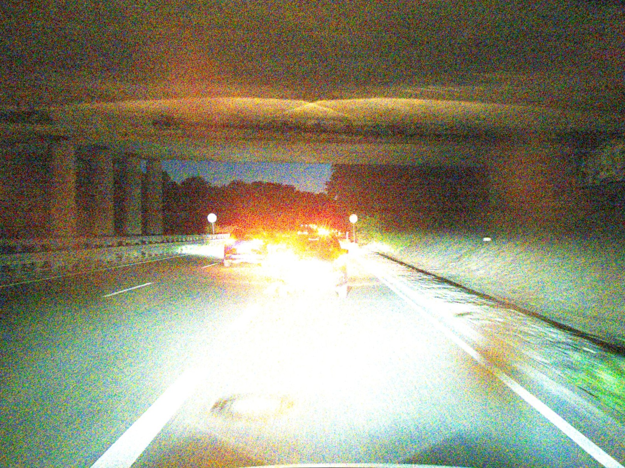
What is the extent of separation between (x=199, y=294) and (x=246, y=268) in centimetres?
1143

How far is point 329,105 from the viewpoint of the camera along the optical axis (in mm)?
21551

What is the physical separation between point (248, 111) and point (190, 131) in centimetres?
444

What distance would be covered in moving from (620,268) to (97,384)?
1269 cm

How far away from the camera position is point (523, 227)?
2758cm

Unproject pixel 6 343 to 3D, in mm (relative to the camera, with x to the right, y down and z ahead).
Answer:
(-4184, 1424, 8761)

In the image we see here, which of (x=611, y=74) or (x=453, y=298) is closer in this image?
(x=453, y=298)

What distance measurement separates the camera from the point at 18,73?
1612 cm

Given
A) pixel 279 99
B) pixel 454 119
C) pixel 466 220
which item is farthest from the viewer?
pixel 466 220

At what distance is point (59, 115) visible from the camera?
25229 mm

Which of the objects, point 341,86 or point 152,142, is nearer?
point 341,86

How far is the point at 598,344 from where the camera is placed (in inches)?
341

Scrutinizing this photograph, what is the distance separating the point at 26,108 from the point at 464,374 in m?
20.2

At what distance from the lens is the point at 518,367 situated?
23.7ft

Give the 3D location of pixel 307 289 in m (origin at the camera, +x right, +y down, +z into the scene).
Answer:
(-0.10, 1.14, 13.64)

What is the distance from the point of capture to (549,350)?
785 cm

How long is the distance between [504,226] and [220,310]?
72.0ft

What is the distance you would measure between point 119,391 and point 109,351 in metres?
2.16

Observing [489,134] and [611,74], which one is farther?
[489,134]

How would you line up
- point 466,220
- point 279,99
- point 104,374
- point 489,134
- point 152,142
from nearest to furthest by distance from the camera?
point 104,374 < point 279,99 < point 152,142 < point 489,134 < point 466,220

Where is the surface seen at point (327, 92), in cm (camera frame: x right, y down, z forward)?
(46, -405, 1884)

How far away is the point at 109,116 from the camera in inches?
1011

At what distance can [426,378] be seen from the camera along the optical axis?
6.82 m
